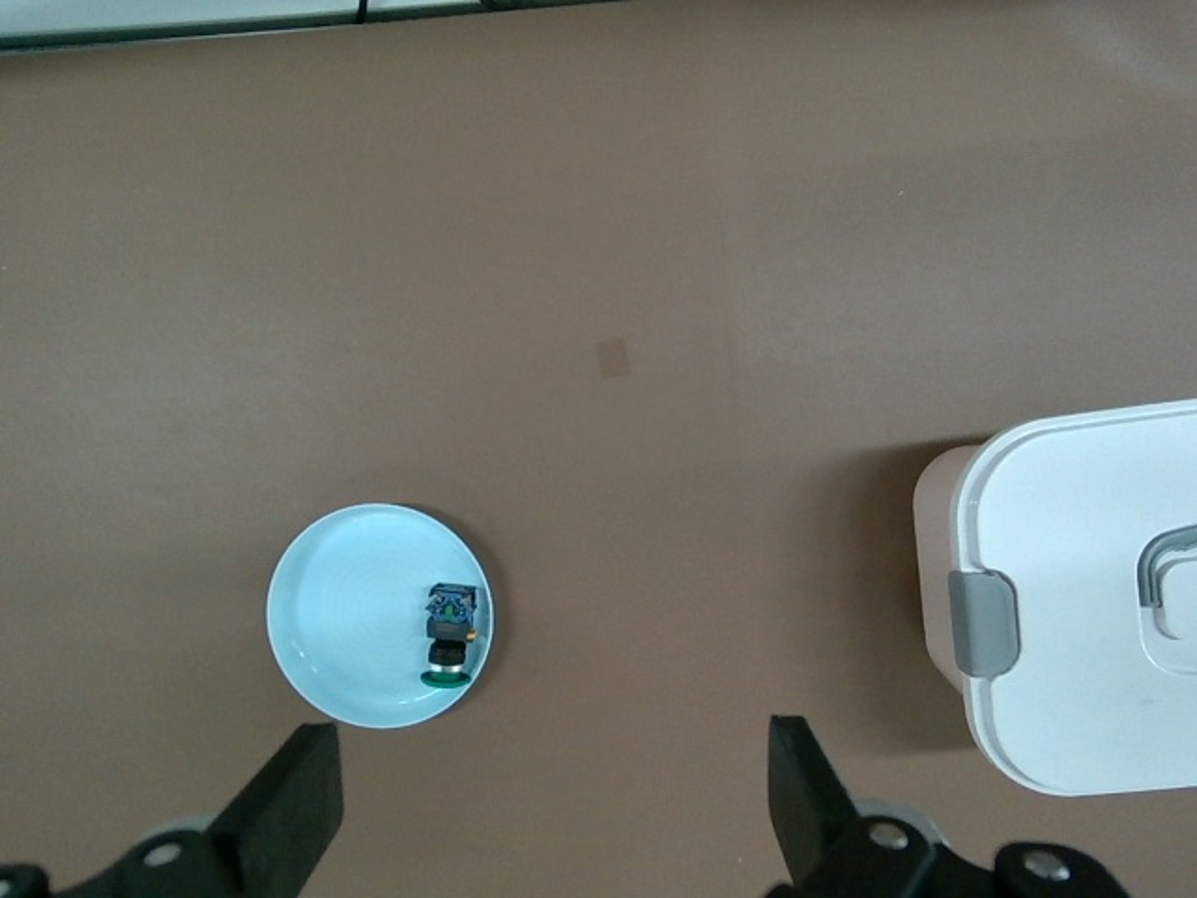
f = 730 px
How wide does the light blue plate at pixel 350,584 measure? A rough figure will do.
Best guess: 18 cm.
